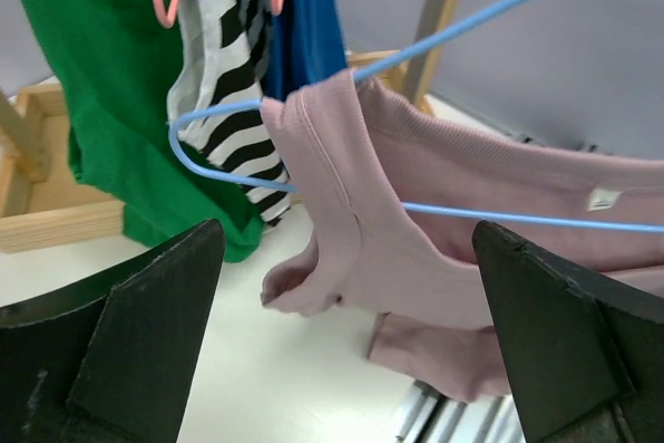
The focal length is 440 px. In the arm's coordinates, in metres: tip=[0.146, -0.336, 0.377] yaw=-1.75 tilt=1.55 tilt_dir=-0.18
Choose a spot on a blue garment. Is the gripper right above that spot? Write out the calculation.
Blue garment: pixel (308, 46)
Spot straight below the gripper: (313, 429)
Error right in the image: about -0.032 m
Error up in the image: about 0.231 m
Image right, in the arm's axes = (cos(yaw), sin(yaw)) = (cos(-1.75), sin(-1.75)) = (-0.178, -0.984)
Image up, in the arm's axes = (-sin(yaw), cos(yaw)) = (0.984, -0.178)
Move = error right * image right + error up * image up = -0.032 * (-0.178, -0.984) + 0.231 * (0.984, -0.178) = (0.233, -0.010) m
Goal = tip + move = (0.146, -0.336) + (0.233, -0.010) = (0.379, -0.346) m
Length of the move = sqrt(0.233^2 + (-0.010)^2) = 0.233 m
Lined up (within 0.02 m)? 0.233 >= 0.02, so no
